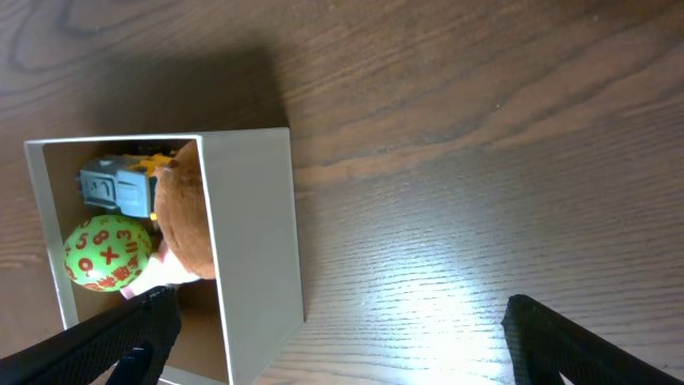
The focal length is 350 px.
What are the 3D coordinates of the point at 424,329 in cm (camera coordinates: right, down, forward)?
(7.0, 11.4, 28.3)

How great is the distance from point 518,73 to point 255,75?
20.3 cm

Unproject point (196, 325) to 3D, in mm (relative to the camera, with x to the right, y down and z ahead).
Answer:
(-145, 137, 350)

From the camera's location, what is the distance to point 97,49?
1.187 feet

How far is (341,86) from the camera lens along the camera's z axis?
27.0 cm

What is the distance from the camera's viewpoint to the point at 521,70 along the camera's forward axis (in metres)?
0.222

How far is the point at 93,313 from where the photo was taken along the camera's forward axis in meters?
0.331

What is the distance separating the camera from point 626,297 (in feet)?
0.734

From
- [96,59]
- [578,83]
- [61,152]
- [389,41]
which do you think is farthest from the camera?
[96,59]

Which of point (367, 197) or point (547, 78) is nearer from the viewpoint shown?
point (547, 78)

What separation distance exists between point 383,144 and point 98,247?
0.827 ft

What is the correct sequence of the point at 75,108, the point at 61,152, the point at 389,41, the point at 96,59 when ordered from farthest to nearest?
the point at 75,108 > the point at 96,59 > the point at 61,152 > the point at 389,41

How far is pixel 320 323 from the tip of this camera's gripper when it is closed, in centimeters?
24.5

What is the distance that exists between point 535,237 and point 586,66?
113 mm

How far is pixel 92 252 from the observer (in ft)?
0.947

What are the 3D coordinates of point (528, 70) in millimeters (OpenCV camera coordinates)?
(121, -77, 220)

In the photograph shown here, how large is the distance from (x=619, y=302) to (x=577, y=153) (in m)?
0.103

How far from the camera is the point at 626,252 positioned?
21.9 centimetres

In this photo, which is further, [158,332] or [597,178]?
[597,178]

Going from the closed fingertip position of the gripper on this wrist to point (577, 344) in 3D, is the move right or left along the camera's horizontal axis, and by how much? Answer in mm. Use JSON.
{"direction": "right", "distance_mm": 47}

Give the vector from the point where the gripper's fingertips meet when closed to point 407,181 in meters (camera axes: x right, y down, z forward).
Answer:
(0.053, -0.042, 0.170)

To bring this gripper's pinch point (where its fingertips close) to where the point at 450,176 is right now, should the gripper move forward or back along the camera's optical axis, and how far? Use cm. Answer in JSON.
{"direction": "forward", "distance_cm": 15.7}

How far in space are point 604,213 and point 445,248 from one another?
4.08 inches

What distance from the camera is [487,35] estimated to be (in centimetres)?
22.6

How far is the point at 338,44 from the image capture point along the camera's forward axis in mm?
264

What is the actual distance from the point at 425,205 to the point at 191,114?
0.233m

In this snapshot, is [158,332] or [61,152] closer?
[158,332]
